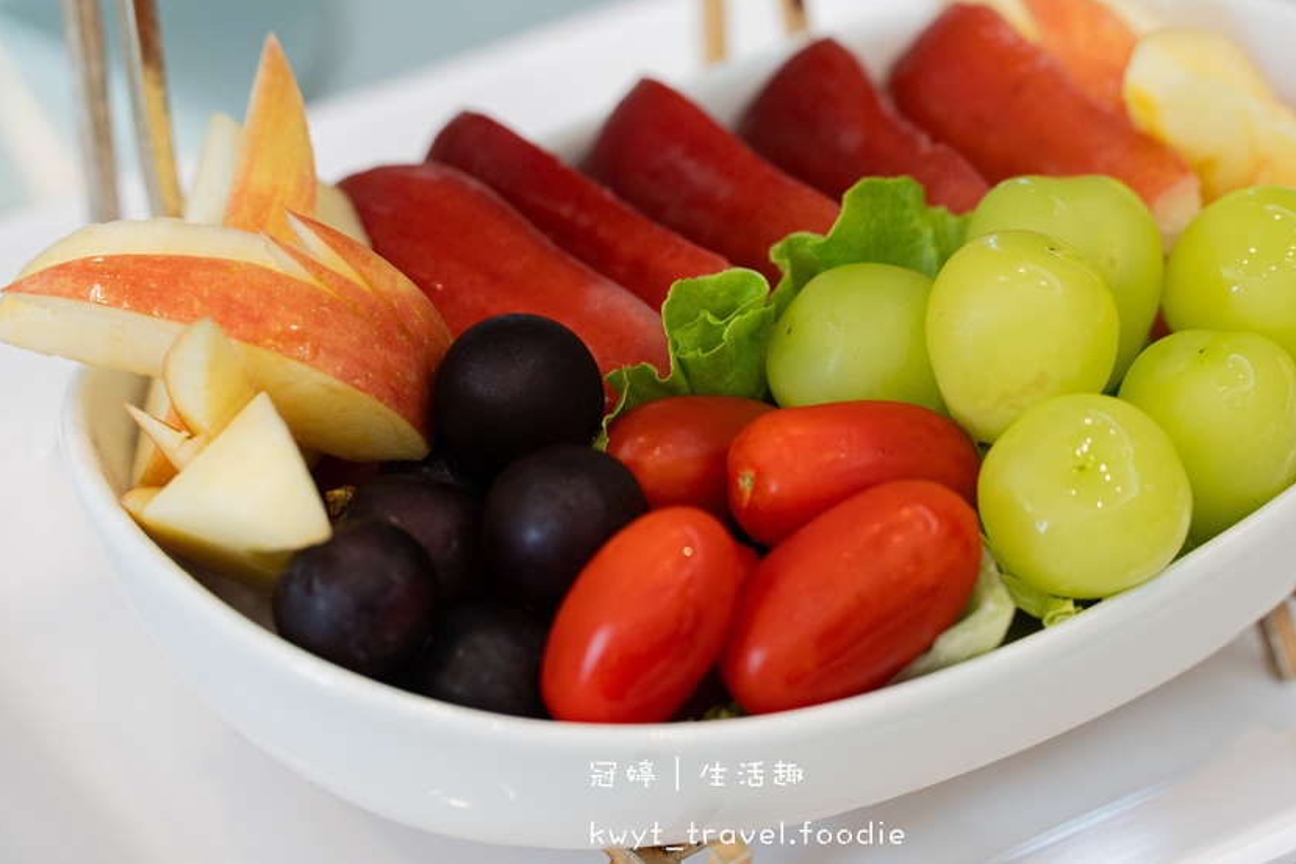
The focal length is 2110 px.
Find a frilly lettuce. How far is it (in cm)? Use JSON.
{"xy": [752, 310], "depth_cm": 31.8}
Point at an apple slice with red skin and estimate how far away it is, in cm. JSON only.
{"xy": [249, 303], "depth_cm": 29.4}
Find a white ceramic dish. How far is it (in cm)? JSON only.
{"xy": [830, 736], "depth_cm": 26.9}
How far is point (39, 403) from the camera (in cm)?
40.0
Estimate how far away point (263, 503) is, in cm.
27.4
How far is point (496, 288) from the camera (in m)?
0.34
